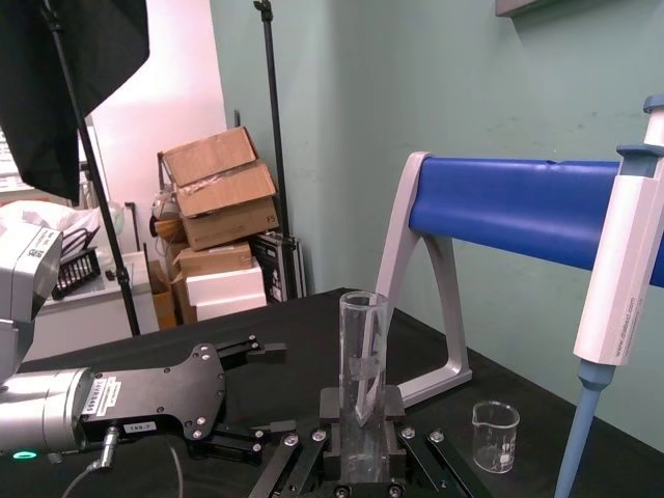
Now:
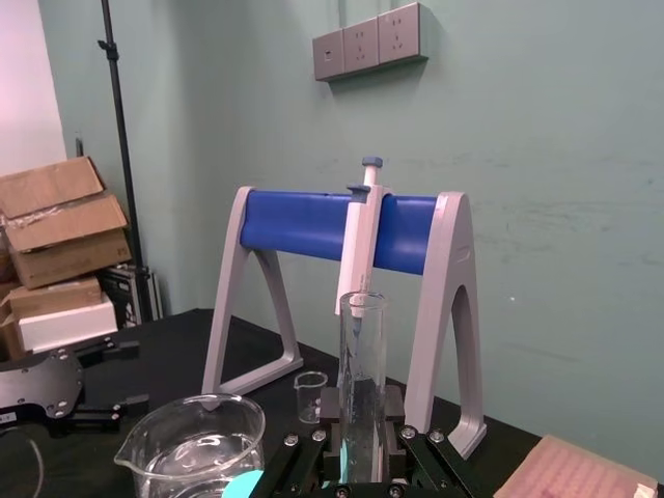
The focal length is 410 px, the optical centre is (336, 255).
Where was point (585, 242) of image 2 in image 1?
out of view
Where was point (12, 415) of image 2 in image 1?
[152, 424]
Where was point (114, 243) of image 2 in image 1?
[264, 210]
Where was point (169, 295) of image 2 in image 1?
[312, 265]
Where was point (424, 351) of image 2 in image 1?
out of view
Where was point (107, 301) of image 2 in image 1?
[256, 266]
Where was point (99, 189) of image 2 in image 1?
[252, 158]
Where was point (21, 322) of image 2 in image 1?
[187, 280]
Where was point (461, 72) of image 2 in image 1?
out of view
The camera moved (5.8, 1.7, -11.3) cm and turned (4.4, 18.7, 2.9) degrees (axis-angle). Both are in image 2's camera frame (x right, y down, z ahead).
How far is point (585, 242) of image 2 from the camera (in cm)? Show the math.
Match in image 1: out of view, so can't triangulate
Depth ≈ 62.6 cm
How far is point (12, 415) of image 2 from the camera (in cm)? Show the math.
Match in image 1: (152, 424)
Lens distortion: small
Corrected for the turn = (152, 424) rotated by (-4.4, -18.7, -2.9) degrees = (-45, 526)
Parallax in y = 526 − 415 = 111 px
Pixels from centre = 526 − 255 = 271 px
Depth = (focal length × move down − pixels from centre × move ahead) / parallax = (410 × 1.7 − 271 × (-11.3)) / 111 = (697 − (-3062.3)) / 111 = 3759.3 / 111 = 33.9 cm
